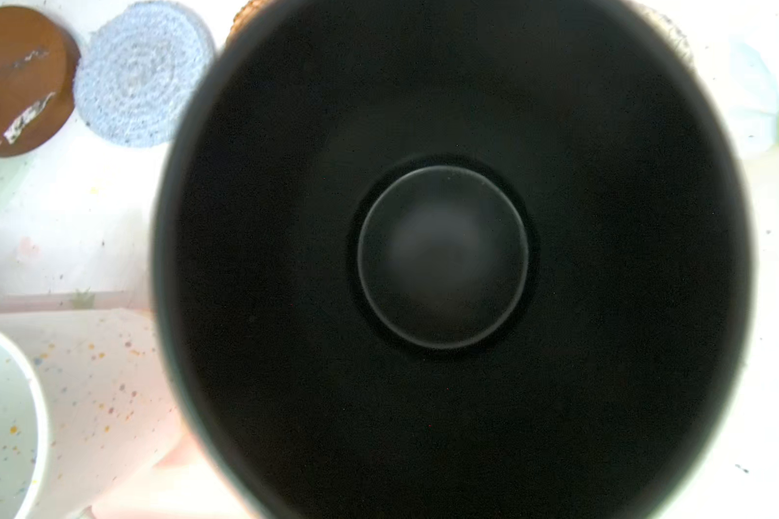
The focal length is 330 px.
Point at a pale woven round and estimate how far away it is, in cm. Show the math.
Position in the image: (145, 62)
Endpoints: (106, 139), (175, 3)
Apparent span = √((175 - 106)² + (139 - 3)²) = 153 px
Actual span ≈ 10.6 cm
Depth = focal length × actual span / apparent span = 330 × 10.6 / 153 = 22.9 cm
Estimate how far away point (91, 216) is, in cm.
23.4
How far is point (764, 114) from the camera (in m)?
0.22
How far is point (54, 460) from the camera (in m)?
0.12
